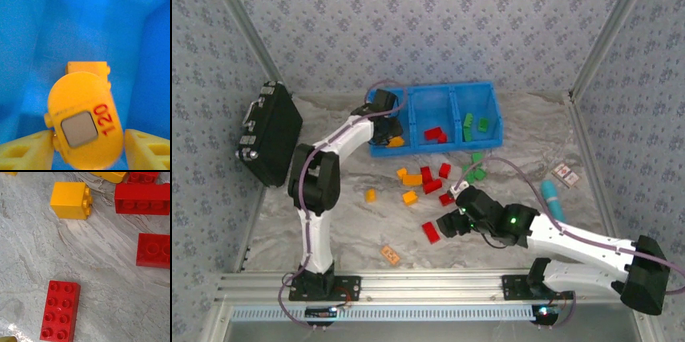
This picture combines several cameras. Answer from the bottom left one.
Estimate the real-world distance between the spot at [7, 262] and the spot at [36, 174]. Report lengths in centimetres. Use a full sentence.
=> The Euclidean distance from the spot at [7, 262] to the spot at [36, 174] measures 13.5 centimetres.
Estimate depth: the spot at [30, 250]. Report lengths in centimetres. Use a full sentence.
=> The spot at [30, 250] appears at a camera distance of 25.7 centimetres.
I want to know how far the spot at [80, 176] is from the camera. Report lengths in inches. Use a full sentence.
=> Looking through the camera, the spot at [80, 176] is about 10.9 inches away.
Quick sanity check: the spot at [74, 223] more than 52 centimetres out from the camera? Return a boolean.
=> false
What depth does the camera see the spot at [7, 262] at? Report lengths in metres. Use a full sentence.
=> The spot at [7, 262] lies at roughly 0.259 metres from the camera.
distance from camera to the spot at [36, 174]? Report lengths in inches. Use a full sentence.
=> The estimated depth of the spot at [36, 174] from the camera is 11.6 inches.
